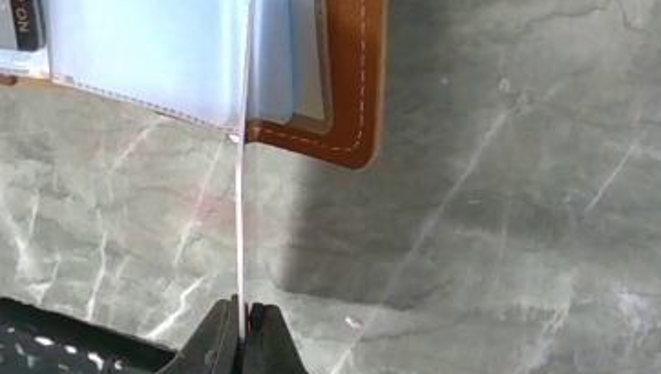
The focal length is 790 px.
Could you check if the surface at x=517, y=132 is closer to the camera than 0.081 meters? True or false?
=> false
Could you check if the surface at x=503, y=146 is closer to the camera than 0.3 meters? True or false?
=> true
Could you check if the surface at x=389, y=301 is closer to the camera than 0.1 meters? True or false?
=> false
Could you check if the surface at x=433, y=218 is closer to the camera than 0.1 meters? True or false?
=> false
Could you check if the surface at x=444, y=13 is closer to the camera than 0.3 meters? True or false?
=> true
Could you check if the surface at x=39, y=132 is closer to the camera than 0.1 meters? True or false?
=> false
